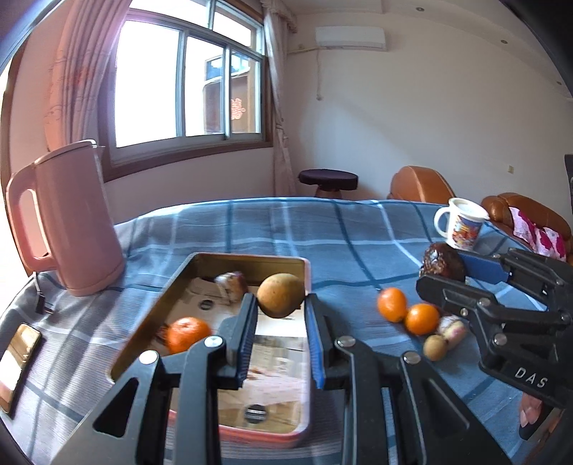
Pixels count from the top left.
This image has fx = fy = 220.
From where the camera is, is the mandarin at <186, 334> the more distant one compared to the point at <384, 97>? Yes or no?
no
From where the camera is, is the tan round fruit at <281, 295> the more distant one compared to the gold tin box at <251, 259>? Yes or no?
no
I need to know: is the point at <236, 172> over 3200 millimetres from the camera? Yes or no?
no
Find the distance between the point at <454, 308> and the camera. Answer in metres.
0.087 metres or so.
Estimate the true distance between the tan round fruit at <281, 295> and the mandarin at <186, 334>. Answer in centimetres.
Somewhere around 10.9 centimetres.
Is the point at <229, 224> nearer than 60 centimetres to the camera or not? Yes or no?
yes
